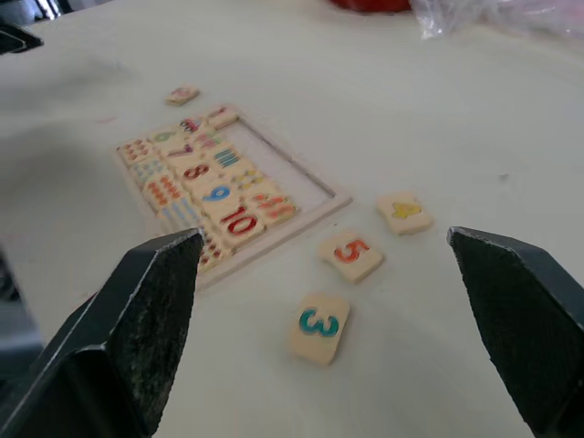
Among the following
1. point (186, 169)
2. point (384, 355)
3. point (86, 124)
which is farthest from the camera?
point (86, 124)

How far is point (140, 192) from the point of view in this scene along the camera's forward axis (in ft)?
0.930

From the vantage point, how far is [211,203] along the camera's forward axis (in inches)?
10.43

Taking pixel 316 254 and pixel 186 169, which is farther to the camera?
pixel 186 169

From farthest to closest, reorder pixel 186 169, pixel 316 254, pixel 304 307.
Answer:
pixel 186 169 > pixel 316 254 > pixel 304 307

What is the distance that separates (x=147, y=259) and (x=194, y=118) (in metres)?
0.314

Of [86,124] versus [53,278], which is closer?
[53,278]

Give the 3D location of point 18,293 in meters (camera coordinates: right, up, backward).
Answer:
(-0.176, -0.050, -0.228)

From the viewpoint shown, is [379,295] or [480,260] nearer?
[480,260]

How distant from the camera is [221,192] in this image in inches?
10.69

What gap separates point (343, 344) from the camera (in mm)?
184

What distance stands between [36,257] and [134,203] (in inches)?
2.94

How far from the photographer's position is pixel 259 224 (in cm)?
24.4

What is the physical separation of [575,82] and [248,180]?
338 mm

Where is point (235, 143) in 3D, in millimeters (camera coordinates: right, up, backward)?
(-48, 65, -318)

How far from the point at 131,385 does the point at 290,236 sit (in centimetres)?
18.0

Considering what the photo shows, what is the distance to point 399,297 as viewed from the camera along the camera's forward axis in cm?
20.0

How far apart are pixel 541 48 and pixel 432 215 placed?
0.319 meters

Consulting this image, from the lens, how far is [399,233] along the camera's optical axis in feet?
0.760

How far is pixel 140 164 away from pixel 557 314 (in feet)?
1.025

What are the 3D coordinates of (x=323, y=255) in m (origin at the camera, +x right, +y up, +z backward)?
(0.021, -0.025, -0.225)

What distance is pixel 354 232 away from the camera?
0.774 feet

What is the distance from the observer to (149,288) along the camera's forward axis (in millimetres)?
68
